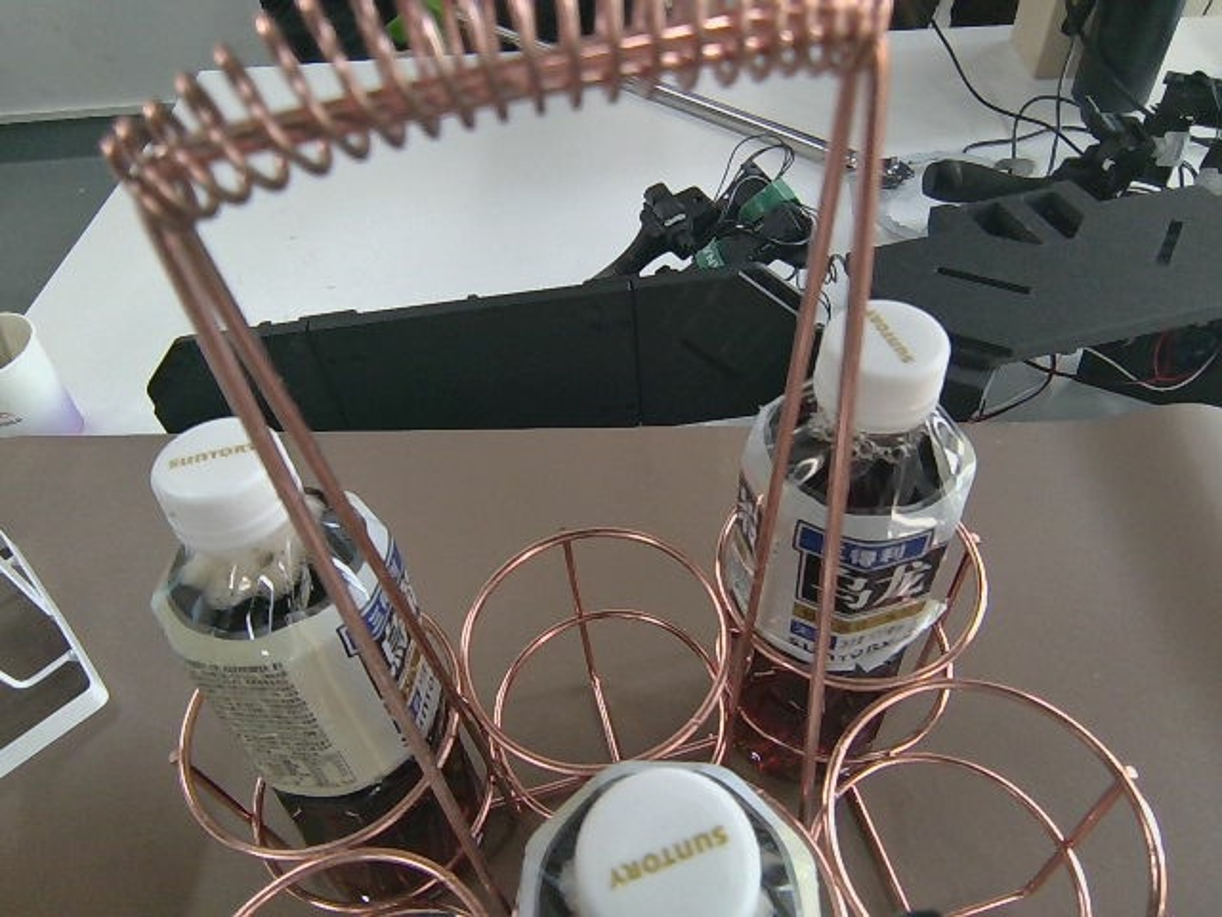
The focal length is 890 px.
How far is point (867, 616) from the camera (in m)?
0.257
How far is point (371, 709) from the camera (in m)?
0.246
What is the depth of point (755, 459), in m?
0.251
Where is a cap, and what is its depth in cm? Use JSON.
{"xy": [669, 845], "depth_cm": 14.3}
